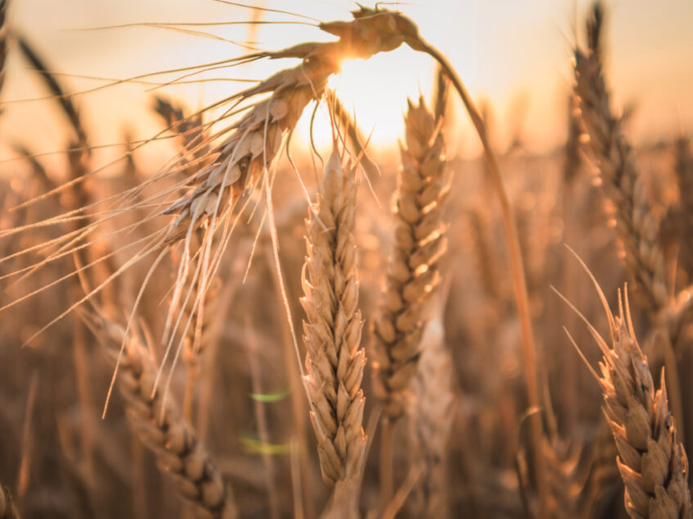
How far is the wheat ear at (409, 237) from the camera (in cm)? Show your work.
Edges: (439, 91), (389, 421)
Actual span ≈ 8.9 cm
Apparent span = √((439 − 389)² + (421 − 91)²) = 334 px
Focal length ≈ 750 px
Depth = focal length × actual span ÷ apparent span = 750 × 8.9 ÷ 334 = 20.0 cm
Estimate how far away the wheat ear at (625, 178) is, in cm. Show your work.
Edges: (586, 23), (657, 314)
Actual span ≈ 9.3 cm
Apparent span = √((657 − 586)² + (314 − 23)²) = 300 px
Depth = focal length × actual span ÷ apparent span = 750 × 9.3 ÷ 300 = 23.3 cm
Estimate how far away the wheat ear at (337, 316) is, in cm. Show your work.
Edges: (334, 148), (343, 480)
Actual span ≈ 7.6 cm
Apparent span = √((343 − 334)² + (480 − 148)²) = 332 px
Depth = focal length × actual span ÷ apparent span = 750 × 7.6 ÷ 332 = 17.2 cm
